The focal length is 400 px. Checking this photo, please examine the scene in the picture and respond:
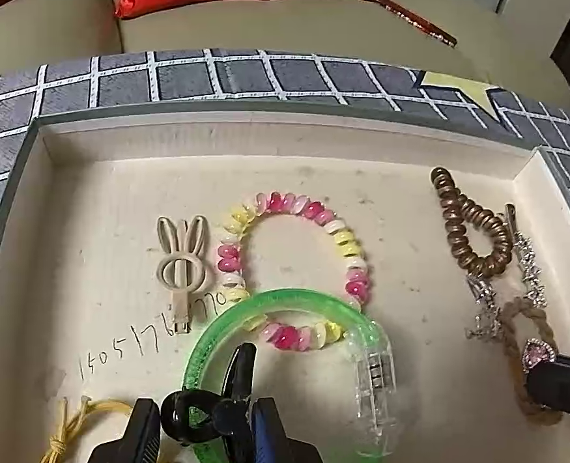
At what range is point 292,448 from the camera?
90mm

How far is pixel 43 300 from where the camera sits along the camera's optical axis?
14.1 cm

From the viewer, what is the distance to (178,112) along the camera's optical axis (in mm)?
178

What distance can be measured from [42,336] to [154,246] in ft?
0.199

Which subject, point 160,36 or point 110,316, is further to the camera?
point 160,36

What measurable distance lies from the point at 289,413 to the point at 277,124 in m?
0.132

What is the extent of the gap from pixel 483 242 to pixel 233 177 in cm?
13.6

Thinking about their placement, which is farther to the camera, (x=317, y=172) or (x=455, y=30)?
(x=455, y=30)

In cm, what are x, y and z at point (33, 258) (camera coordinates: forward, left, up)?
(14.7, 10.6, -0.8)

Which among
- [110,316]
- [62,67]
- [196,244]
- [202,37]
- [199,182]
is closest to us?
[110,316]

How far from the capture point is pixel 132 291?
0.151 meters

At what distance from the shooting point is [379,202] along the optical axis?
20.2 centimetres

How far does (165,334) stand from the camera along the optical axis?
14.3 centimetres

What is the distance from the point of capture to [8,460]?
0.098 metres

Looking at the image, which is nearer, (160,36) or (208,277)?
(208,277)

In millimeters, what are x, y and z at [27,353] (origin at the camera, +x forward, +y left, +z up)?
(125, 98, -44)

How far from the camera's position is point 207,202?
0.602ft

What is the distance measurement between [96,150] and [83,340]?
0.097 m

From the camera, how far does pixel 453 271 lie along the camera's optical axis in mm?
186

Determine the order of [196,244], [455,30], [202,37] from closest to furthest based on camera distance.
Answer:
[196,244] → [202,37] → [455,30]

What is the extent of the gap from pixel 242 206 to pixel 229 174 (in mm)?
25

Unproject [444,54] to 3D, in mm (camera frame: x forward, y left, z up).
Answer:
(529, -245, 270)

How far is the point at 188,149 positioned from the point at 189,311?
0.287 ft
